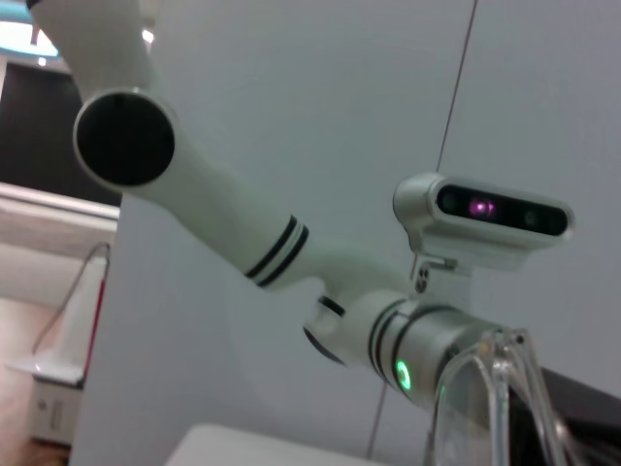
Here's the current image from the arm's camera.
Is the spot at pixel (69,343) in front of the spot at pixel (470,86), as seen from the camera? Yes or no? no
From the camera, how far is the spot at pixel (599,212)? It's roughly 69 cm from the lens.
Which lies at a shorter distance from the camera: the spot at pixel (54,131) or the spot at pixel (80,334)? The spot at pixel (80,334).
What's the z-distance of the spot at pixel (566,351) from the camera? Around 70 cm.
